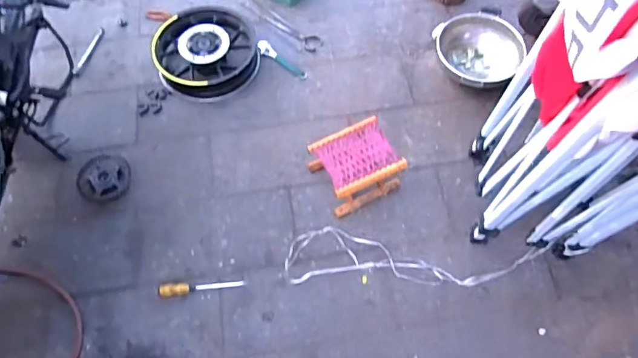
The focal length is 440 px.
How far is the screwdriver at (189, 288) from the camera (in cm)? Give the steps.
Edges: (157, 290), (245, 285)
Real size parallel to the image plane ~ 31.7 cm
Size in the image = sqrt((245 - 157)**2 + (290 - 285)**2) = 88 px
Distance = focal length * real size / size in the image = 440 * 31.7 / 88 = 158.5 cm
